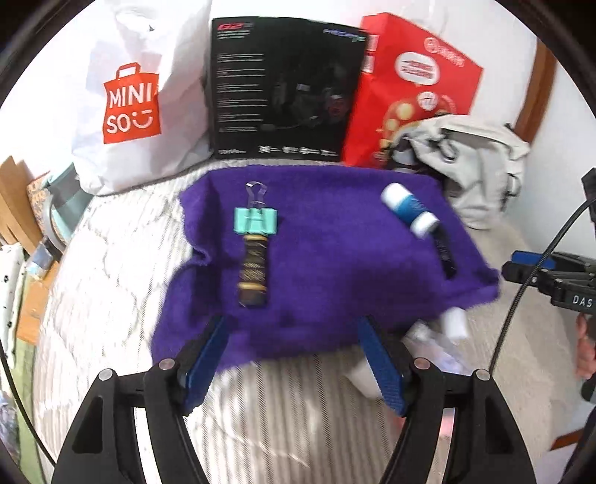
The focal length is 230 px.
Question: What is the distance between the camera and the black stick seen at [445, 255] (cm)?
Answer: approximately 24.2 cm

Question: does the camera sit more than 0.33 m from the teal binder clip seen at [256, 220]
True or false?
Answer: false

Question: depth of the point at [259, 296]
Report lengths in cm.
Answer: approximately 19.0 cm

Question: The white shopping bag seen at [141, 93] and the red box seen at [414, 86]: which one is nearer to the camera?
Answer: the white shopping bag

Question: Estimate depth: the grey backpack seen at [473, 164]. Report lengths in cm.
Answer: approximately 24.6 cm

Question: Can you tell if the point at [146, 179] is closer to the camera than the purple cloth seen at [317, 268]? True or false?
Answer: false

